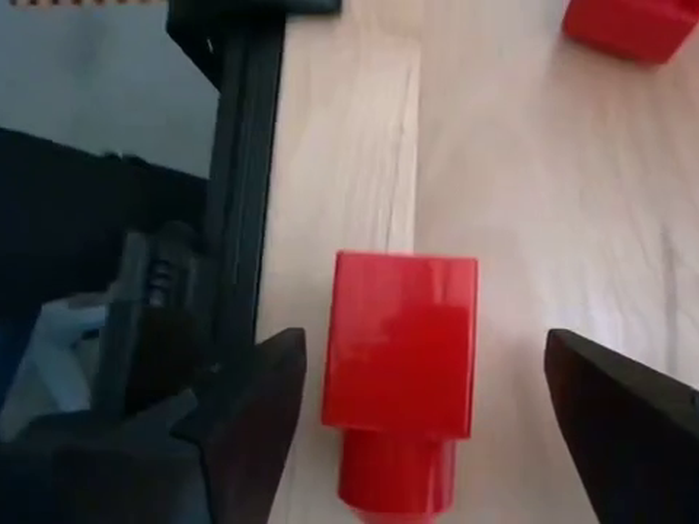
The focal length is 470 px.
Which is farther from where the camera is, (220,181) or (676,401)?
(220,181)

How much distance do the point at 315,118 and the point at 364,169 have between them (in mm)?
24

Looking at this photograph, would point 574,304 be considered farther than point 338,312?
Yes

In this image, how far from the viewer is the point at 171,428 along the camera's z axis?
0.063 m

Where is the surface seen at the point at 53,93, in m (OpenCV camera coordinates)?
(-0.571, -0.325, 0.947)

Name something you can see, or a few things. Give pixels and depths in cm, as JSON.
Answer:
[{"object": "red block", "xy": [401, 370], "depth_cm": 9.4}]

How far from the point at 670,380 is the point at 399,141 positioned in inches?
3.75

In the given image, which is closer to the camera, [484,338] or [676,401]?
[676,401]

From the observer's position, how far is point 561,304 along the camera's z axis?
123 mm

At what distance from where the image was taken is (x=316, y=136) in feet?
0.482

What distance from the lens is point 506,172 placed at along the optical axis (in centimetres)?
13.3

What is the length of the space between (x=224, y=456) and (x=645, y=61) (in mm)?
149

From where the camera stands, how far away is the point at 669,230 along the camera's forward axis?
0.121 meters

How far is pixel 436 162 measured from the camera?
0.452 feet

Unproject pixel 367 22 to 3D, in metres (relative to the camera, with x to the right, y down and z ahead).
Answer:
(0.006, -0.077, 0.152)

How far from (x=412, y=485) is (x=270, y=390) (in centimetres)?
3.6

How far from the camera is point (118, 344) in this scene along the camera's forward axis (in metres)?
0.099

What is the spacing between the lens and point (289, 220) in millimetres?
143
